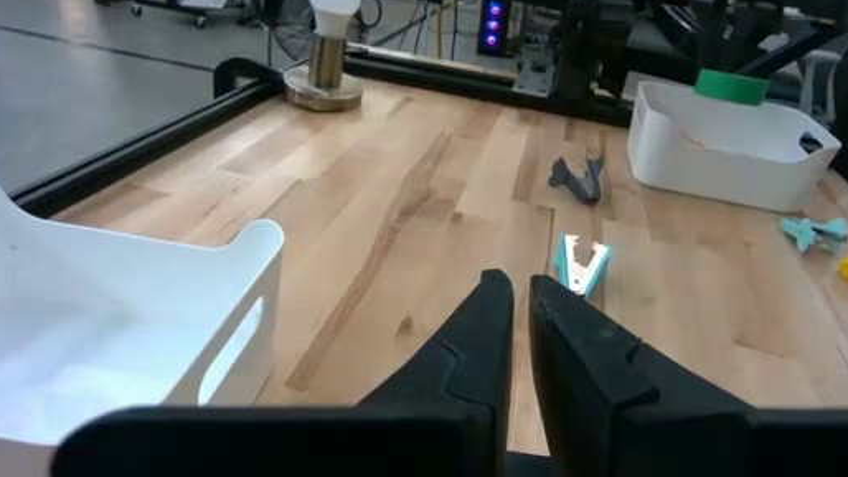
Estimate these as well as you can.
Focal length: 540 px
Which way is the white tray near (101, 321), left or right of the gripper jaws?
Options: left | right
left
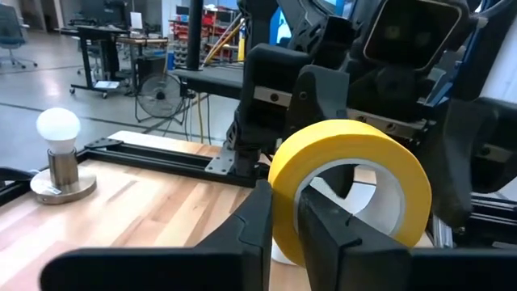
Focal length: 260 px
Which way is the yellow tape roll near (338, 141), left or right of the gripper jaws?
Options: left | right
right
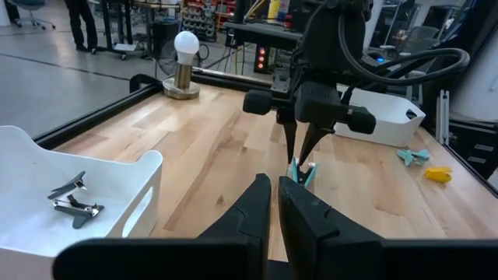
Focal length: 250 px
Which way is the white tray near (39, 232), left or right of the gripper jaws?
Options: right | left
left
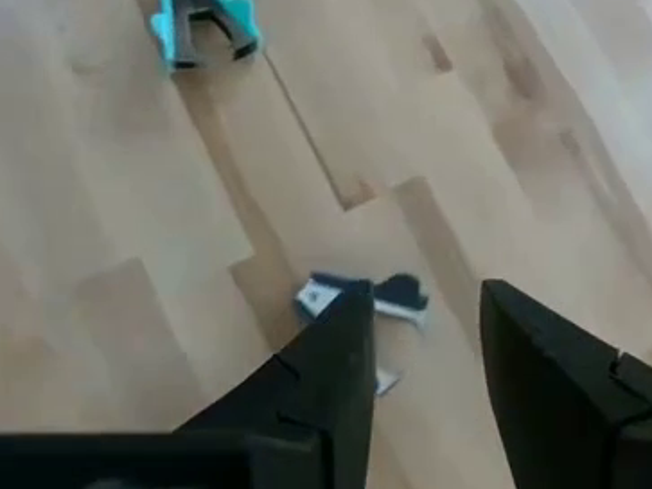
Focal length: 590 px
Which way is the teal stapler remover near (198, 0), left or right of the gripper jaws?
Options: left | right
left
